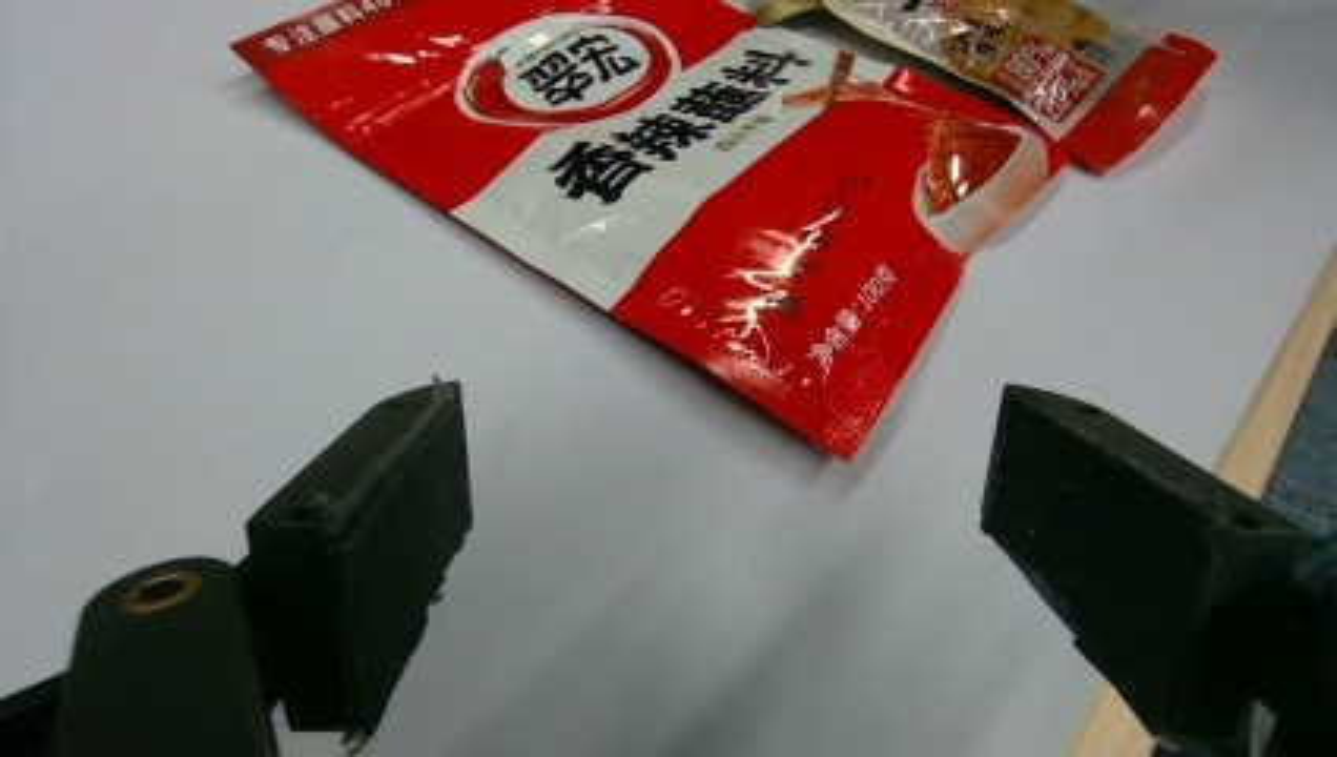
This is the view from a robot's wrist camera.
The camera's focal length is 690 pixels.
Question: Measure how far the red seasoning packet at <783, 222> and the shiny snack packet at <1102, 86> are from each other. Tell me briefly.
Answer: Looks like 14.7 cm.

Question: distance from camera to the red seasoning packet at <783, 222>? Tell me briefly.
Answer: Maybe 17.4 cm.

